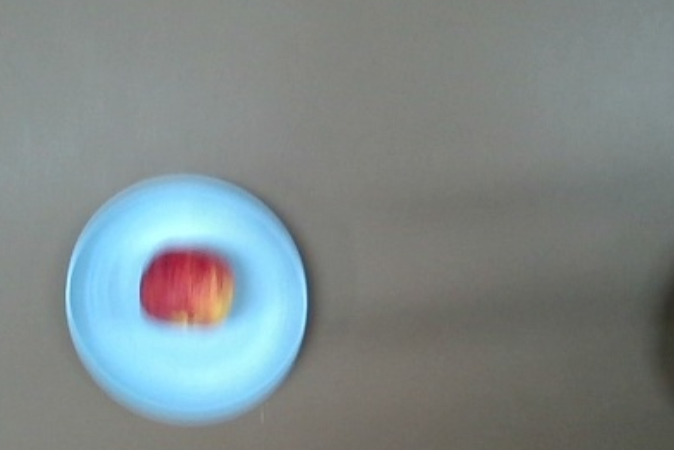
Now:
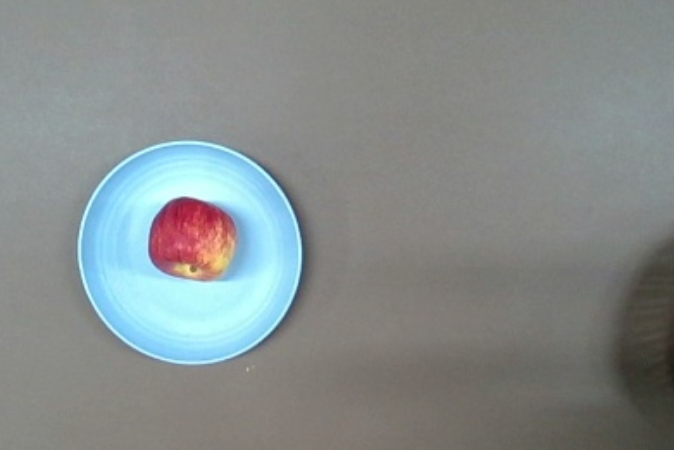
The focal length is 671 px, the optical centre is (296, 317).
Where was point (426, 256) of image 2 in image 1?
[442, 273]
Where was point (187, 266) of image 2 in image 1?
[183, 314]
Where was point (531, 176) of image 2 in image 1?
[549, 176]
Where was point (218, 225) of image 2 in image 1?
[211, 273]
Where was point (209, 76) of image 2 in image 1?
[187, 103]
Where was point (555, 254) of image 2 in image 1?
[583, 257]
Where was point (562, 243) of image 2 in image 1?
[590, 246]
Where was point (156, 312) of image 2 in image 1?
[156, 362]
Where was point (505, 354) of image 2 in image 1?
[537, 370]
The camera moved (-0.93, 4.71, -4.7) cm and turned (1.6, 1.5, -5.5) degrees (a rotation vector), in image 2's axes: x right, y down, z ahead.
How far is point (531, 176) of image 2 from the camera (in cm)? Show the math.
In image 1: (549, 176)
Lens distortion: small
Without the rotation = (549, 176) rotated by (-1.6, -1.5, 5.5) degrees = (539, 220)
Parallax in y = 220 - 176 = 44 px
Pixels from centre = 220 - 317 = -97 px
Depth = (focal length * move down - pixels from centre * move ahead) / parallax = (671 * 4.71 - (-97) * (-4.7)) / 44 = (3160.41 - 455.9) / 44 = 2704.51 / 44 = 61.5 cm
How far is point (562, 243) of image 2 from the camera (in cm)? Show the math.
In image 1: (590, 246)
Lens distortion: small
Without the rotation = (590, 246) rotated by (-1.6, -1.5, 5.5) degrees = (573, 293)
Parallax in y = 293 - 243 = 50 px
Pixels from centre = 293 - 317 = -24 px
Depth = (focal length * move down - pixels from centre * move ahead) / parallax = (671 * 4.71 - (-24) * (-4.7)) / 50 = (3160.41 - 112.8) / 50 = 3047.61 / 50 = 61.0 cm
